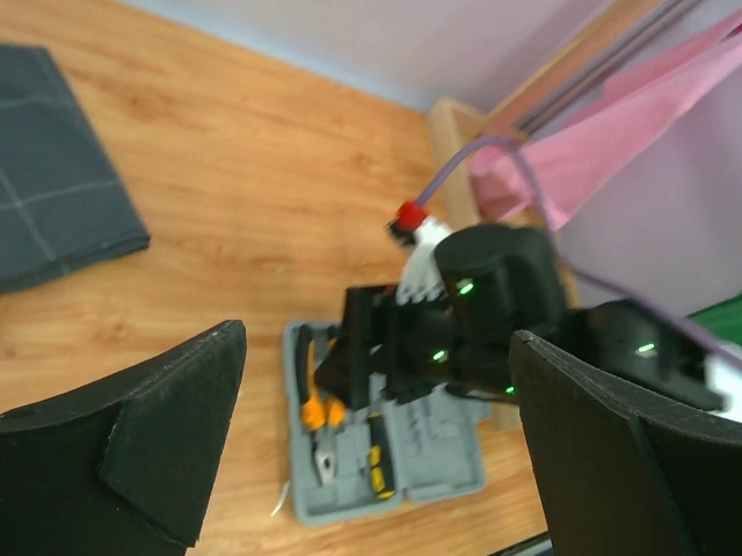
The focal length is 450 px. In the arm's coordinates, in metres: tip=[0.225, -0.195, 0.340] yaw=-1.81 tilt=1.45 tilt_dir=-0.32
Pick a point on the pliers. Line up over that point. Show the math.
Pliers: pixel (322, 416)
Going straight down, the gripper lands at: (161, 467)
Error right in the picture ≈ 0.132 m
Error up in the picture ≈ 0.061 m
Picture right, in the arm's axes = (cos(yaw), sin(yaw)) = (cos(-1.81), sin(-1.81)) = (-0.237, -0.972)
Picture up, in the arm's axes = (-sin(yaw), cos(yaw)) = (0.972, -0.237)
Move = error right * picture right + error up * picture up = 0.132 * (-0.237, -0.972) + 0.061 * (0.972, -0.237) = (0.028, -0.143) m
Target = tip + move = (0.225, -0.195) + (0.028, -0.143) = (0.253, -0.338) m
Distance to move = sqrt(0.028^2 + (-0.143)^2) = 0.146 m
Lined up before the move (within 0.02 m)? 0.146 >= 0.02, so no
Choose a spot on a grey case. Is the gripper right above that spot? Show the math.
Grey case: pixel (434, 443)
Going straight down, the gripper lands at: (161, 467)
Error right in the picture ≈ 0.296 m
Error up in the picture ≈ 0.063 m
Picture right, in the arm's axes = (cos(yaw), sin(yaw)) = (cos(-1.81), sin(-1.81)) = (-0.237, -0.972)
Picture up, in the arm's axes = (-sin(yaw), cos(yaw)) = (0.972, -0.237)
Move = error right * picture right + error up * picture up = 0.296 * (-0.237, -0.972) + 0.063 * (0.972, -0.237) = (-0.009, -0.303) m
Target = tip + move = (0.225, -0.195) + (-0.009, -0.303) = (0.216, -0.498) m
Distance to move = sqrt((-0.009)^2 + (-0.303)^2) = 0.303 m
Lined up (within 0.02 m)? 0.303 >= 0.02, so no
